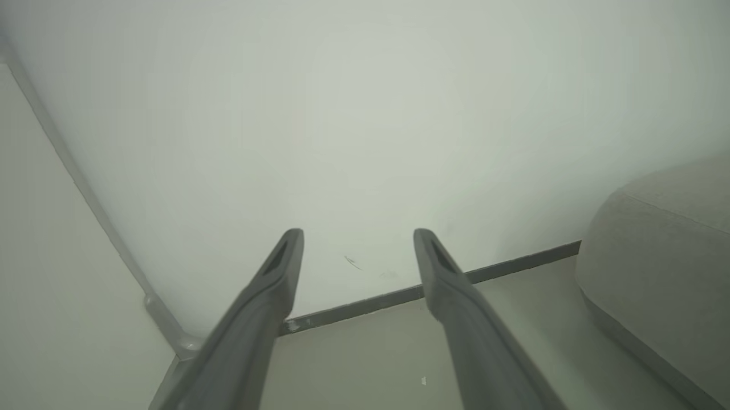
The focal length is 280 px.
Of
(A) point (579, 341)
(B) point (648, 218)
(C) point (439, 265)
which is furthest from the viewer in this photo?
(A) point (579, 341)

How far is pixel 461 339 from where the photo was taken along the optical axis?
0.069 metres

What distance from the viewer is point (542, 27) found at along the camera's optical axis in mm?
551

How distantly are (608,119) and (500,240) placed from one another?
15.50 inches

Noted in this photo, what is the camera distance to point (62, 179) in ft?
1.635

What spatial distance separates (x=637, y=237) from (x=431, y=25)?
50.7 cm

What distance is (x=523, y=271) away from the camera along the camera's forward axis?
78.5 cm

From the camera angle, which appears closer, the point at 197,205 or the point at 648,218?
the point at 648,218

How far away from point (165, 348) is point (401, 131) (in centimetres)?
73.8

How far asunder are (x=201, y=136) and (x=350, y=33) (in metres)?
0.356

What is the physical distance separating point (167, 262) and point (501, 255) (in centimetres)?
84.7

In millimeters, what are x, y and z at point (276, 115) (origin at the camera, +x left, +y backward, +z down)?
(173, -560, -170)

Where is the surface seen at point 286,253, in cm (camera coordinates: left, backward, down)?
(2.5, -8.9, 1.7)

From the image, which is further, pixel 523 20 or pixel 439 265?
pixel 523 20

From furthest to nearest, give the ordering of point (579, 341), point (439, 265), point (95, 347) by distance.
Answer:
point (579, 341) → point (95, 347) → point (439, 265)

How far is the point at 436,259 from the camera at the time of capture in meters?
0.086

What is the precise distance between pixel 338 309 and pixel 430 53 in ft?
2.160

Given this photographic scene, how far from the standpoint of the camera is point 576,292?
68.3 cm

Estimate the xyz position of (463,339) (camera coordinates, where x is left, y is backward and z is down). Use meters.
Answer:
(-0.024, -0.067, 0.034)

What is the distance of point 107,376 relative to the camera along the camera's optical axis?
483mm

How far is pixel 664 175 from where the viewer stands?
1.430ft

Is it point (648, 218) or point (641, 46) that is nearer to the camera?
point (648, 218)

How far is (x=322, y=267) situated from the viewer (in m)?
0.704
